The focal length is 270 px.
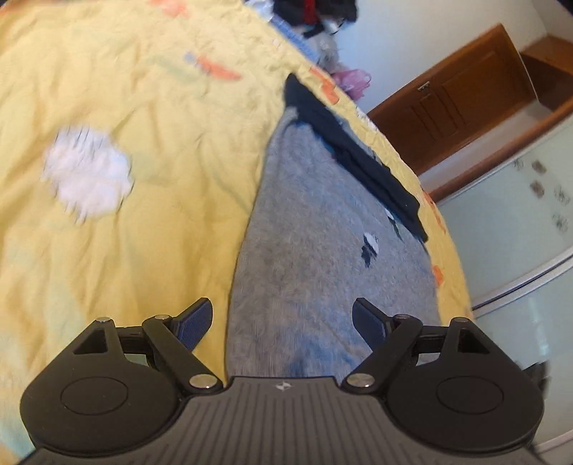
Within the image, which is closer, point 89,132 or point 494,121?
point 89,132

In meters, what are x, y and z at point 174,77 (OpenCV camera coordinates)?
(-0.107, -0.160, 0.216)

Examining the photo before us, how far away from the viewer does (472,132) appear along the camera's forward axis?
2.05 metres

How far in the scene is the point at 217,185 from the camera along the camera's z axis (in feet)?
0.65

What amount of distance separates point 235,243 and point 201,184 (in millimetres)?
50

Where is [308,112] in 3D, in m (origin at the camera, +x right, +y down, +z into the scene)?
(0.039, -0.190, 0.374)

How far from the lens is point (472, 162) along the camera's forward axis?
2067 millimetres

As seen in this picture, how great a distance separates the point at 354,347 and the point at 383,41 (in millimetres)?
2450

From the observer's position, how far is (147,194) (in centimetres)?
15.2

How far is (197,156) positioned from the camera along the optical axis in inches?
7.66

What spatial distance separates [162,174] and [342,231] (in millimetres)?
201

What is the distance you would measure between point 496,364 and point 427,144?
9.209 feet

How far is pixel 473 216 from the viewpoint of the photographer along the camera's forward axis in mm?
1242

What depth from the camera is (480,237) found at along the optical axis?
3.758 feet

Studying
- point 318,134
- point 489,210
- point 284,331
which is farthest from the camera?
point 489,210

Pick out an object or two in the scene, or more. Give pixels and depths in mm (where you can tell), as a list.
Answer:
- wooden cabinet [466, 100]: 1840 mm
- glass door [519, 233]
- small grey garment [322, 250]: 252 mm
- dark navy band [358, 157]
- yellow bedspread [143, 143]: 163 mm

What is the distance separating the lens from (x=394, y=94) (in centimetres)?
204.0

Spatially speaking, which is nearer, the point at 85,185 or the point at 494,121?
the point at 85,185
